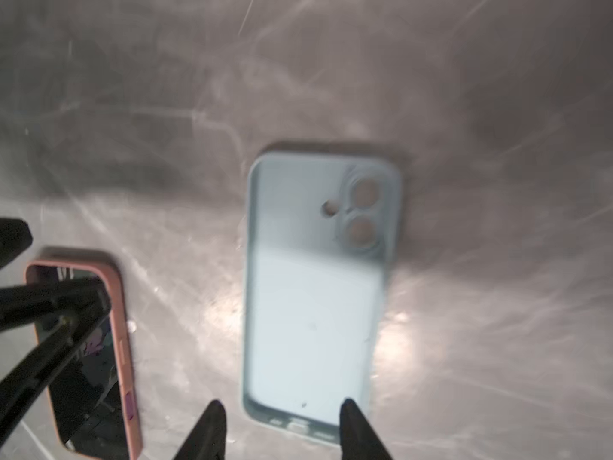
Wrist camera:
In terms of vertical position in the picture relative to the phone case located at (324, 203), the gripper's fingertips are further down.
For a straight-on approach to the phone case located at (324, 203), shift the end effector 3 centimeters right and 4 centimeters up.
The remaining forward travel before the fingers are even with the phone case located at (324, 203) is 8 centimeters.
